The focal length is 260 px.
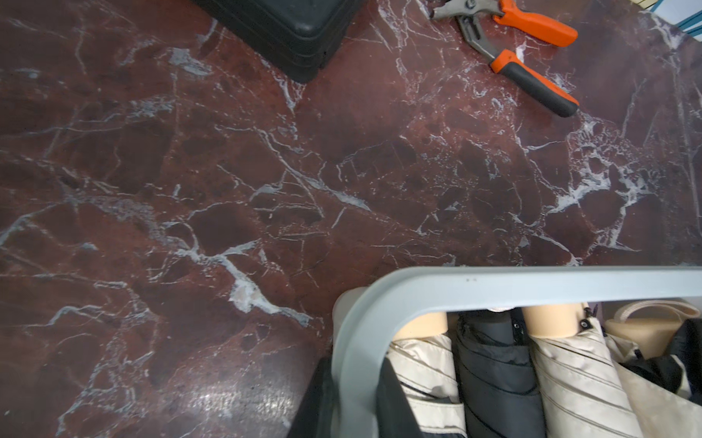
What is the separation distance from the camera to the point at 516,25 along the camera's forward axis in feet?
0.980

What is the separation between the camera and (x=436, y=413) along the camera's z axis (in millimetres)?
146

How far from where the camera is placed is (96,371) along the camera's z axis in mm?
175

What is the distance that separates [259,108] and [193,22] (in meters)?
0.084

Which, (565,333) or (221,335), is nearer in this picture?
(565,333)

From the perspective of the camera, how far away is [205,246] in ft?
0.656

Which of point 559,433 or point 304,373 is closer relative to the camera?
point 559,433

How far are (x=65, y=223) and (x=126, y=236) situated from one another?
0.123 ft

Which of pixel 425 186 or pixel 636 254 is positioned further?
pixel 636 254

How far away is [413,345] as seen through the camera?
156 mm

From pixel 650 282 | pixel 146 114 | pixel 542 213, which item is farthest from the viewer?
pixel 542 213

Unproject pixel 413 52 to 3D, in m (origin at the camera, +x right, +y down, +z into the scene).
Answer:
(0.064, -0.160, 0.267)

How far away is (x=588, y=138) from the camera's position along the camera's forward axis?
1.043ft

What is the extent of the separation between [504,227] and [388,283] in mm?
241

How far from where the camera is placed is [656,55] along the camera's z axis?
373 mm

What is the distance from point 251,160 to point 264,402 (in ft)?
0.587

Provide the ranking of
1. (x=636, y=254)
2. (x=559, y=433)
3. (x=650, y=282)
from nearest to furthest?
(x=650, y=282) < (x=559, y=433) < (x=636, y=254)

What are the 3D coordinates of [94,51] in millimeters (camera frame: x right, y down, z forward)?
(-193, -118, 197)

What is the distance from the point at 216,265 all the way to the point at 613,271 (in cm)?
23.5

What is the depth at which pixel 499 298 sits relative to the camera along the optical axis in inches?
3.56

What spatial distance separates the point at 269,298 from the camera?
0.678ft

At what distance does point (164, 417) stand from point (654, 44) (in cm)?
70.7

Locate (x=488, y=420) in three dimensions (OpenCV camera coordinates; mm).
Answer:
(82, 113, 152)
